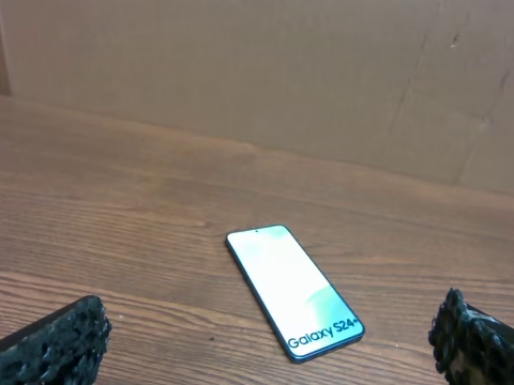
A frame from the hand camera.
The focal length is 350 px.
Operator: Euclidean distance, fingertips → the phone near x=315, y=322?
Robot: Around 215 mm, I'd say.
